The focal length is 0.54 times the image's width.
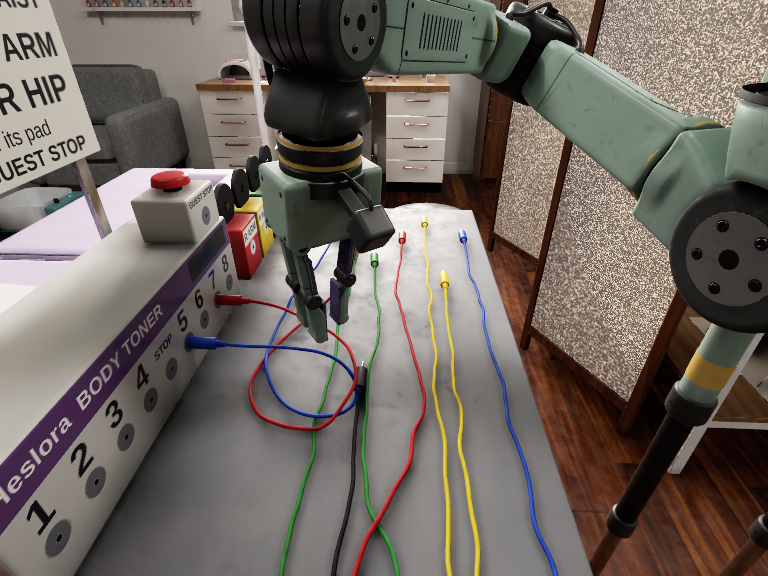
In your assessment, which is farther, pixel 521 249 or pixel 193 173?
pixel 521 249

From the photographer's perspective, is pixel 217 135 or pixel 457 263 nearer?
pixel 457 263

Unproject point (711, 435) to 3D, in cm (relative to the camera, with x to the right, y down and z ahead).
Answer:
(106.2, 47.8, 139.1)

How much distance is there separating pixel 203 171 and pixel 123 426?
5.074 feet

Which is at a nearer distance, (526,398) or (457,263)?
(526,398)

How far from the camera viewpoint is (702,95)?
3.154 feet

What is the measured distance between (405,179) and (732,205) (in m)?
2.976

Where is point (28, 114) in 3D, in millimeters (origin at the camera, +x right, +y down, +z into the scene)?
(-325, -158, 392)

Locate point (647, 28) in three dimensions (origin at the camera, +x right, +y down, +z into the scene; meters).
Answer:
(0.635, -0.626, 1.034)

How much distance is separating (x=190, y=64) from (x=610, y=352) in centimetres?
355.8

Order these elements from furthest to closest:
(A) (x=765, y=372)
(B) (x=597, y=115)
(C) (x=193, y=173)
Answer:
(C) (x=193, y=173)
(A) (x=765, y=372)
(B) (x=597, y=115)

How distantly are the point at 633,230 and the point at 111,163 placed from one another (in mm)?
3176

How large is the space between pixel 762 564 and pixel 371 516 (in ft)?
4.274

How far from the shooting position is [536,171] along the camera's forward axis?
2007mm

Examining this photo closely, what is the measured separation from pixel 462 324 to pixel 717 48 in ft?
2.982

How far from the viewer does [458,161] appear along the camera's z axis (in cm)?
364.6

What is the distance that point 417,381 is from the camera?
1.500ft

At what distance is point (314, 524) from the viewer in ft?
1.078

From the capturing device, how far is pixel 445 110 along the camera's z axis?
2.911m

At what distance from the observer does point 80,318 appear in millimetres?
351

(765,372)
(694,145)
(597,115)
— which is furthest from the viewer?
(765,372)

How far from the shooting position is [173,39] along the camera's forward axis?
3254 mm

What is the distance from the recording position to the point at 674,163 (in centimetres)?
35.5
